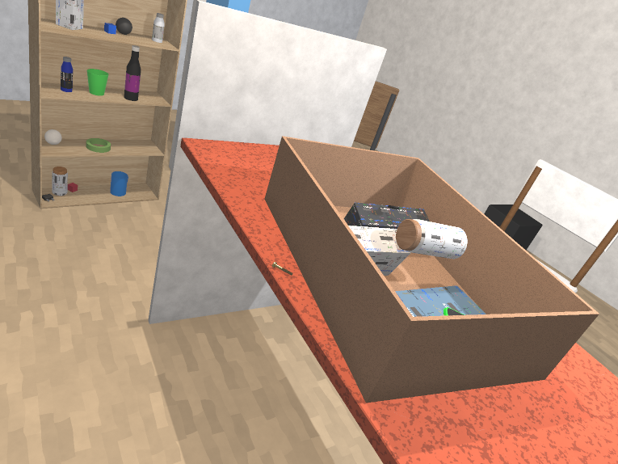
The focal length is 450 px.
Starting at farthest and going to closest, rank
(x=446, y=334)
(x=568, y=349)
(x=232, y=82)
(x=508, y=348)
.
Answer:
(x=232, y=82) > (x=568, y=349) > (x=508, y=348) > (x=446, y=334)

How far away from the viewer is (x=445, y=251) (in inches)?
35.99

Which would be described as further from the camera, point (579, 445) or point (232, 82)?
point (232, 82)

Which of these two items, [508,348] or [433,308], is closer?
[508,348]

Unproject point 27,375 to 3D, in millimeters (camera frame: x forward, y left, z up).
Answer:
(1348, 845, -431)

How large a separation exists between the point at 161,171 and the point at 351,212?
153.5cm

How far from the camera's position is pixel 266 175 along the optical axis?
124.5cm

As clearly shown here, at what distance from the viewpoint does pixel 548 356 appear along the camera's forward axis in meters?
0.790

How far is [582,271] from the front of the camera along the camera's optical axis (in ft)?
6.100

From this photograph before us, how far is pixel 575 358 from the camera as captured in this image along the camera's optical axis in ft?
3.071

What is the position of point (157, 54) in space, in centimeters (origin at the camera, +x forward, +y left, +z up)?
(212.8, 71.4, 83.9)

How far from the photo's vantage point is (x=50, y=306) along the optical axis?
5.206 ft

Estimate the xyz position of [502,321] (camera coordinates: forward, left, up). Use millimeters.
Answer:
(668, -288, -133)

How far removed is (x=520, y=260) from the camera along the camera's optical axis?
2.952 ft

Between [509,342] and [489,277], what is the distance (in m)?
0.276

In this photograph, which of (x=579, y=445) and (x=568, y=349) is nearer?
(x=579, y=445)

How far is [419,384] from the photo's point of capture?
2.278ft

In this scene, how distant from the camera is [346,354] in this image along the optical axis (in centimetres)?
73.1

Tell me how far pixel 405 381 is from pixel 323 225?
306 mm

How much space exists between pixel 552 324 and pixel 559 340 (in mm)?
67

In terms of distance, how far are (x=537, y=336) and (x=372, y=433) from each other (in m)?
0.321

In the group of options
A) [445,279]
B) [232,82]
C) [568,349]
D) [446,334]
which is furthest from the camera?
[232,82]

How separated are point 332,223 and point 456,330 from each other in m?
0.279
